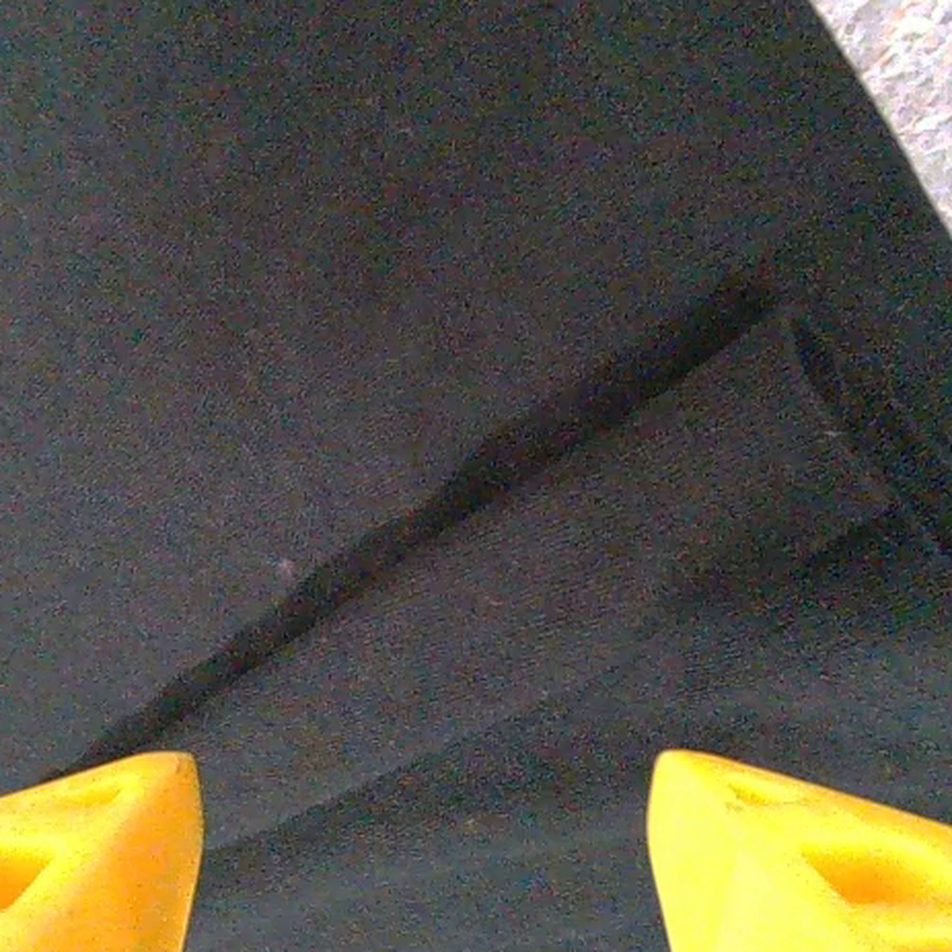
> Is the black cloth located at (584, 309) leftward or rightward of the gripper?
Right.
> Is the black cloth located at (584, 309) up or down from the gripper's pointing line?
Up.
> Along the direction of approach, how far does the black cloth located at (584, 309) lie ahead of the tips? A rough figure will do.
4 centimetres.
